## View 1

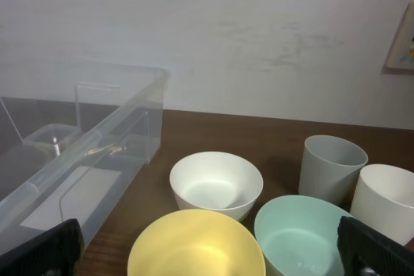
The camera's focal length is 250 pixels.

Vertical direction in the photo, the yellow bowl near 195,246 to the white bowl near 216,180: up.
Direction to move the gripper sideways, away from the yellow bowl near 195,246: right.
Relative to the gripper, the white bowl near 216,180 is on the right.
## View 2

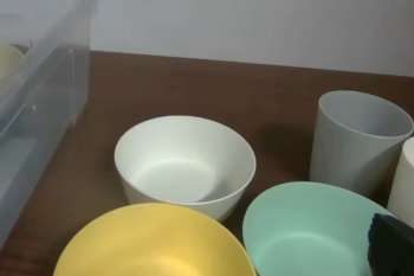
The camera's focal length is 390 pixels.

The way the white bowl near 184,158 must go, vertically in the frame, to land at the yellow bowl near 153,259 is down.
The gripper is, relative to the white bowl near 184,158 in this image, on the left.
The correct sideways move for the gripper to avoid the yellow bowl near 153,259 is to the right.
